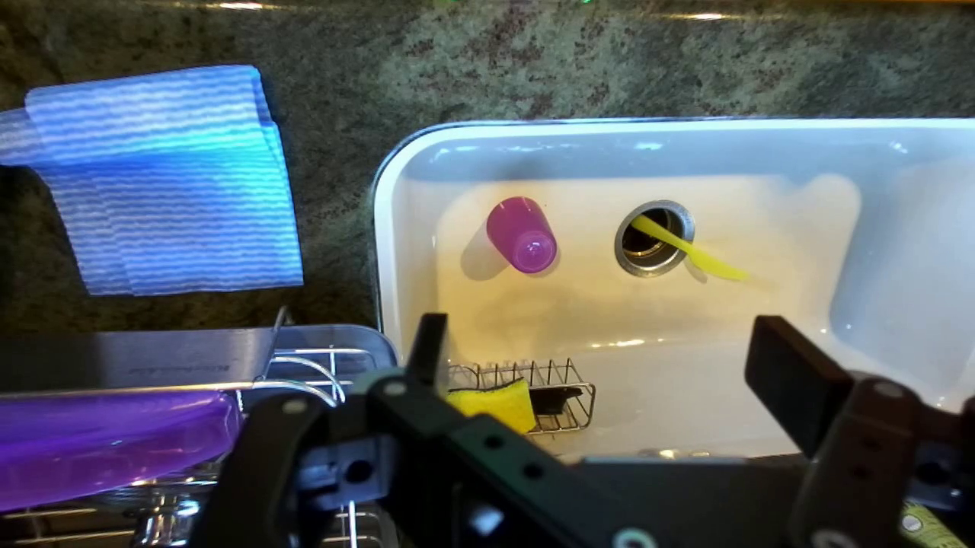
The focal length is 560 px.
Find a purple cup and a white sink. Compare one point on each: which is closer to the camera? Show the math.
Purple cup: pixel (518, 228), depth ≈ 64.0 cm
White sink: pixel (594, 304), depth ≈ 78.6 cm
Comparison: 64.0 < 78.6
Closer to the camera: purple cup
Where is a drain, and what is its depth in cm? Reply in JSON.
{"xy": [639, 256], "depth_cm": 77.5}
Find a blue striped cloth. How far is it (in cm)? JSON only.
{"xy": [176, 205], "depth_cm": 41.8}
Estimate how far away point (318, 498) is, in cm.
11.1
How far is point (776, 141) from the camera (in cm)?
71.8
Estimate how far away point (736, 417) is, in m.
0.725
